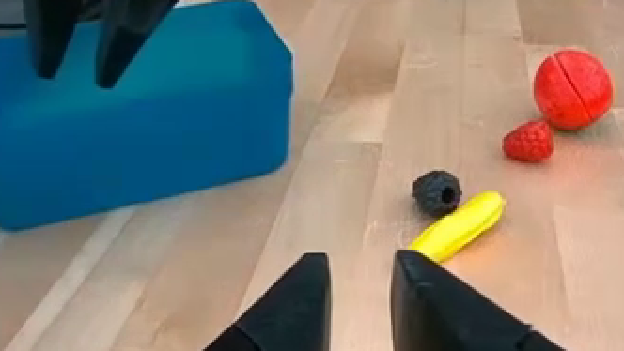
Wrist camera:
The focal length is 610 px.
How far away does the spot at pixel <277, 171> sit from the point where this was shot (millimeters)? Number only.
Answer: 354
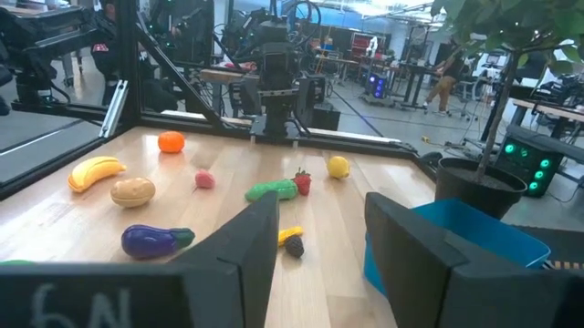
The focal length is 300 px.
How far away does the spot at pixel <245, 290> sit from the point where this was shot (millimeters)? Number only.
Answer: 68
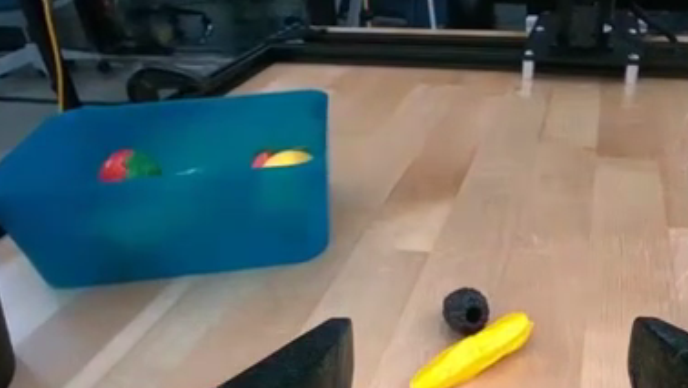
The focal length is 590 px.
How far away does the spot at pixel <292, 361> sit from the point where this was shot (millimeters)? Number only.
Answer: 85
